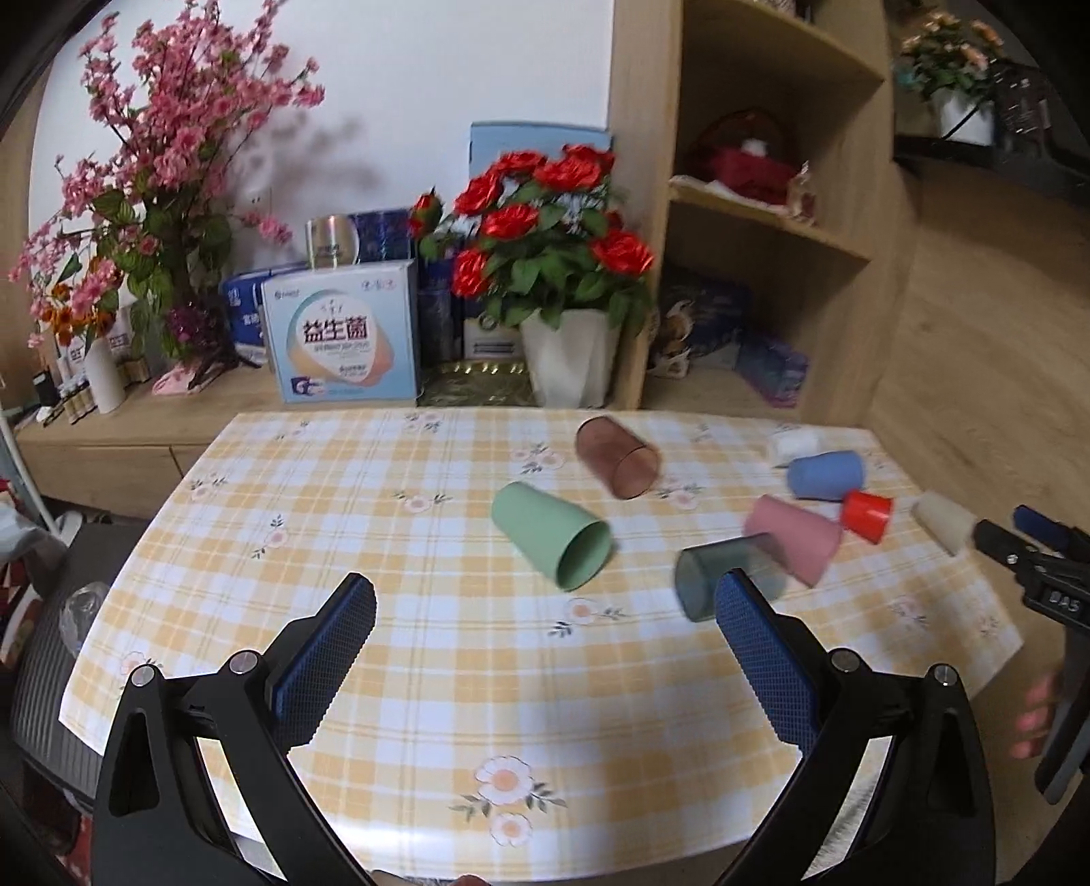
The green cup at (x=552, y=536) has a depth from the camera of 34.4 centimeters.
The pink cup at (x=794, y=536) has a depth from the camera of 36.6 centimeters.
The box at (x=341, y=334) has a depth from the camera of 63.1 centimeters.
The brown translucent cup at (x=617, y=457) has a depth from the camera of 45.1 centimeters.
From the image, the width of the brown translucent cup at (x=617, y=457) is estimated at 6.7 centimeters.
